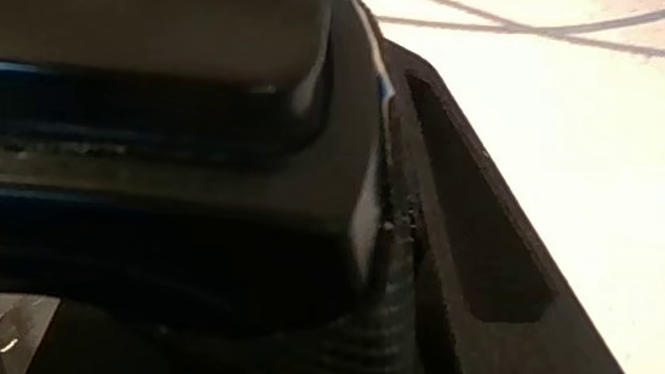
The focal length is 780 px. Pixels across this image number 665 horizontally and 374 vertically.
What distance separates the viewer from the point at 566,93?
0.460 metres

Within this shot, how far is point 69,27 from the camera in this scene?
0.175 ft

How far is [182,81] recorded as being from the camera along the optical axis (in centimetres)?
5.3

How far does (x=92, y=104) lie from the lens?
0.052 meters

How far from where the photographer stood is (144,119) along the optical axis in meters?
0.054

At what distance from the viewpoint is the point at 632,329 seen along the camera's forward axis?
0.372 metres

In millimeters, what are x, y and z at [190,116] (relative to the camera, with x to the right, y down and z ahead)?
(-10, -5, 55)

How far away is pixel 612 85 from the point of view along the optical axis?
18.58 inches

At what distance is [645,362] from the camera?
1.190 feet

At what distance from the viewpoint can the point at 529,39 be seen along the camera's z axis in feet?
1.594
